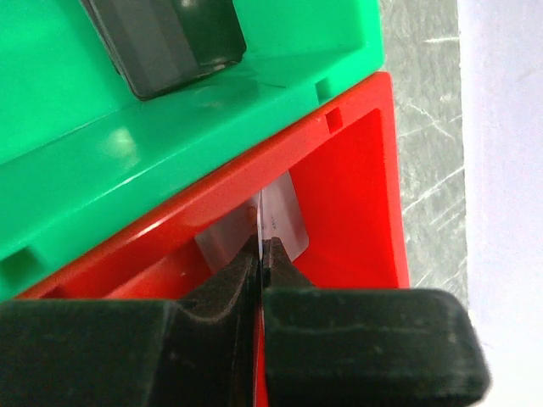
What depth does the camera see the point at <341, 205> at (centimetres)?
That's 16.6 centimetres.
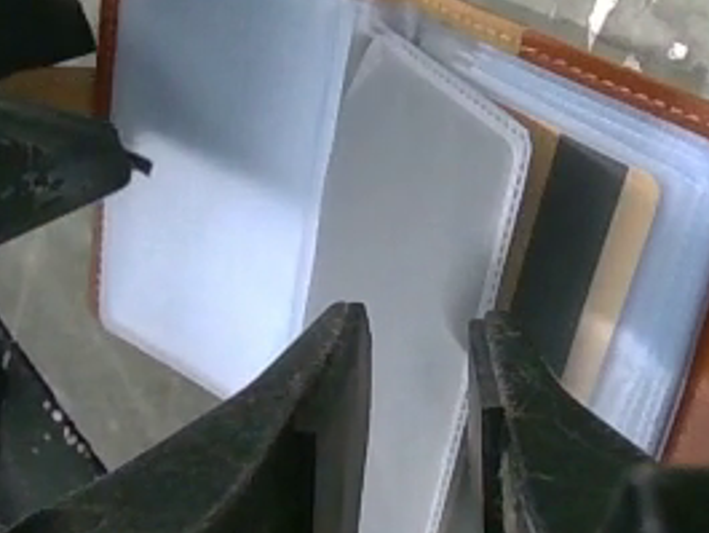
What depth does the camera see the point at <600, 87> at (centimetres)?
That's 15.8 centimetres.
